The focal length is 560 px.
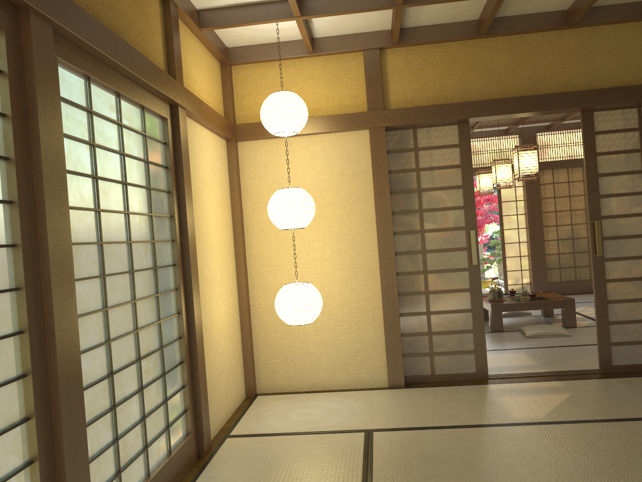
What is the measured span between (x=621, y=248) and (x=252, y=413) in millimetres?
3368

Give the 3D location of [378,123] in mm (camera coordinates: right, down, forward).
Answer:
(487, -992, 4716)

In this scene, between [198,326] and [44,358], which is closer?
[44,358]

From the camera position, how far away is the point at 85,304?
2363 millimetres

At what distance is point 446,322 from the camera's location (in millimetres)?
4879

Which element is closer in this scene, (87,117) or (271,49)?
(87,117)

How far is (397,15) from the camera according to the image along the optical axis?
4.08 m

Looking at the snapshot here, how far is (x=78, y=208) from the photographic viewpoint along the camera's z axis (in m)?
2.34

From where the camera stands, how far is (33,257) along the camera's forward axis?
1979 mm

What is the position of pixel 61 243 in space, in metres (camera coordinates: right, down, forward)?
(-0.98, 0.01, 2.09)

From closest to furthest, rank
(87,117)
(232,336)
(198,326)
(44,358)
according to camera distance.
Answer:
1. (44,358)
2. (87,117)
3. (198,326)
4. (232,336)

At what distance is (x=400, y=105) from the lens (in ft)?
15.6

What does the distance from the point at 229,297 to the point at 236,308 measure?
0.22 m

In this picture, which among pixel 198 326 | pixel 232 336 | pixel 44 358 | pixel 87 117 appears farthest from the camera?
pixel 232 336

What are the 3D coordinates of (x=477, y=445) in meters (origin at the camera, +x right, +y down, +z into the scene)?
(0.94, 1.23, 3.35)

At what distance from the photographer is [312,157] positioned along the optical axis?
484 centimetres

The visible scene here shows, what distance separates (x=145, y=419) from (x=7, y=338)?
114cm

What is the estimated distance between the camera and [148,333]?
2.97m

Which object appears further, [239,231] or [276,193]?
[239,231]

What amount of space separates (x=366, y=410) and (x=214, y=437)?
1.14 meters

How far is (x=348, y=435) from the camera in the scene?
3.69 meters

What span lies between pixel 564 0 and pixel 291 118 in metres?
2.37

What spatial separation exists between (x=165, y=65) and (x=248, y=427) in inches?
99.8
